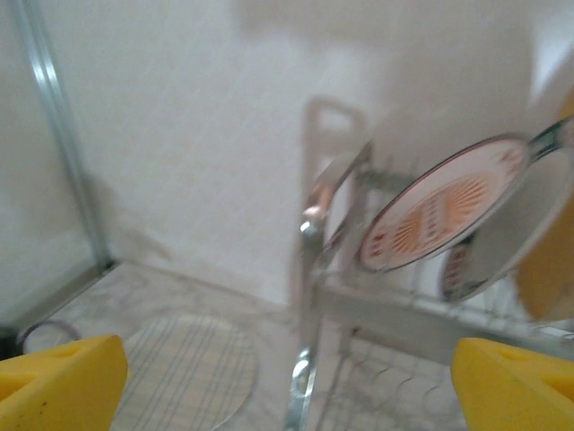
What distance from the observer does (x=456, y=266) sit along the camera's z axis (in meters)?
0.29

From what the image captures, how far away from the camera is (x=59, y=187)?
0.78 m

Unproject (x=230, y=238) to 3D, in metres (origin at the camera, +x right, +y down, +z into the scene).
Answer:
(-0.115, 0.040, 0.719)

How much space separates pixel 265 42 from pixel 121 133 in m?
0.37

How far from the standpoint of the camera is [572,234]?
21.5cm

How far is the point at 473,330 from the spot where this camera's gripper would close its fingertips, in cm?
17.7

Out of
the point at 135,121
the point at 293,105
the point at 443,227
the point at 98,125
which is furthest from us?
the point at 98,125

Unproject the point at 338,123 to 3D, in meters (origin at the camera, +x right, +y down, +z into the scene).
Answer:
(0.075, -0.138, 0.514)

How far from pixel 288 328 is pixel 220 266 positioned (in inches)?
7.93

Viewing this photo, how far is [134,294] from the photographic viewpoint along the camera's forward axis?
31.12 inches

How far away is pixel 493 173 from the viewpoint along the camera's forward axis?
30.1 centimetres

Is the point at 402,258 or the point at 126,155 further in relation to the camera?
the point at 126,155

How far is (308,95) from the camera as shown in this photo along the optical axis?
0.51m

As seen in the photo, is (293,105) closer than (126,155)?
Yes

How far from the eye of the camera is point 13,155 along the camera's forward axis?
2.237ft

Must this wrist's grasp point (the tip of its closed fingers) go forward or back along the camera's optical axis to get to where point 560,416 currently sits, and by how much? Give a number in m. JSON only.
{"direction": "back", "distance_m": 0.035}

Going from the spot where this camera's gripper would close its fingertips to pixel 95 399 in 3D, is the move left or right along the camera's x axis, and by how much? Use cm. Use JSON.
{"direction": "left", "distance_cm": 4.5}

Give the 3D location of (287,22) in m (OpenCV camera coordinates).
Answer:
(0.001, -0.265, 0.475)

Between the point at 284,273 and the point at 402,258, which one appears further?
the point at 284,273

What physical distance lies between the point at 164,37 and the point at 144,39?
43 millimetres

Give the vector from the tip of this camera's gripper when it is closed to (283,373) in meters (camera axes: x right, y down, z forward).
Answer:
(-0.006, 0.231, 0.516)

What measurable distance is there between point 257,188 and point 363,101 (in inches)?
9.38

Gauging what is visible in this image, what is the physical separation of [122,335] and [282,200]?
414 mm

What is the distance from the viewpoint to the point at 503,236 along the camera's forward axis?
0.825 feet

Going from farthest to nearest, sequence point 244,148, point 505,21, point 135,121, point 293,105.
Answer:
point 135,121 > point 244,148 > point 293,105 > point 505,21

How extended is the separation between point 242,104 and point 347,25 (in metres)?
0.20

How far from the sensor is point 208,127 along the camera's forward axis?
0.61m
